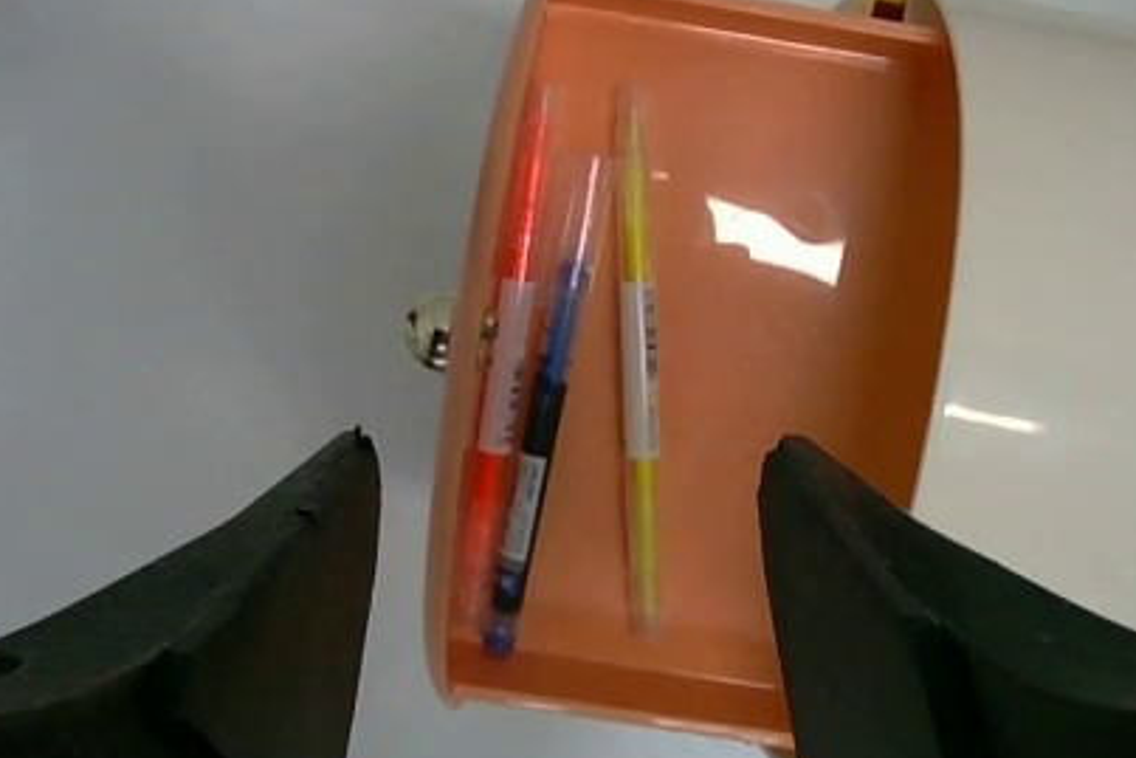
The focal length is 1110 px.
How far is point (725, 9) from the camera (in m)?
0.279
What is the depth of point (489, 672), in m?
0.299
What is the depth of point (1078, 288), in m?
0.234
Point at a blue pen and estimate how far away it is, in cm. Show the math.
Pixel: (590, 170)
Edge pixels: (509, 651), (588, 156)
Span in pixels = √((588 - 509)² + (651 - 156)²) = 501 px
Real span ≈ 13.9 cm
Distance from the camera = focal length · real span / span in pixels = 1110 · 13.9 / 501 = 30.8 cm
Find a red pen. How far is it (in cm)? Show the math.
Pixel: (503, 387)
Edge pixels: (471, 621), (541, 87)
Span in pixels = √((541 - 471)² + (621 - 87)²) = 539 px
Real span ≈ 15.0 cm
Distance from the camera = focal length · real span / span in pixels = 1110 · 15.0 / 539 = 30.9 cm
